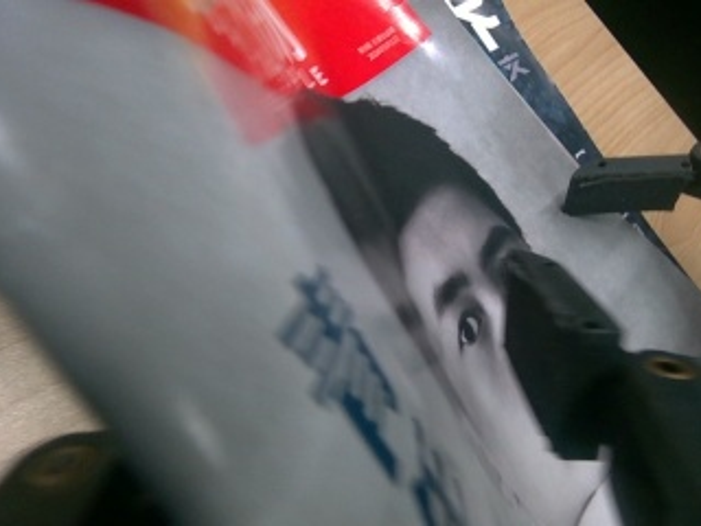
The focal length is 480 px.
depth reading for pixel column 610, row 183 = 16cm.
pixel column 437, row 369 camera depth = 14cm.
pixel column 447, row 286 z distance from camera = 15cm.
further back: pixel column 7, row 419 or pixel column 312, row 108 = Pixel column 312, row 108.
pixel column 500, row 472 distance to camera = 14cm.
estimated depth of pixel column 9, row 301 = 13cm.
